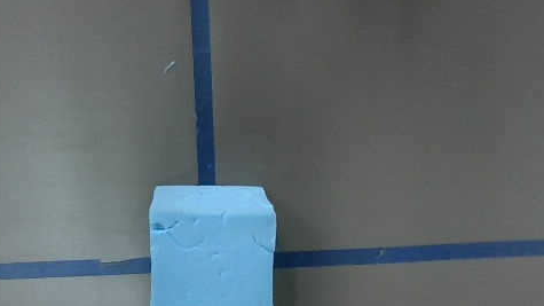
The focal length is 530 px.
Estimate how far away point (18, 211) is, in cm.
30.5
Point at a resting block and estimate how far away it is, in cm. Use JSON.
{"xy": [211, 232], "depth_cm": 24.6}
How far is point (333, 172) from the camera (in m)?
0.303
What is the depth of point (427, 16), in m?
0.287
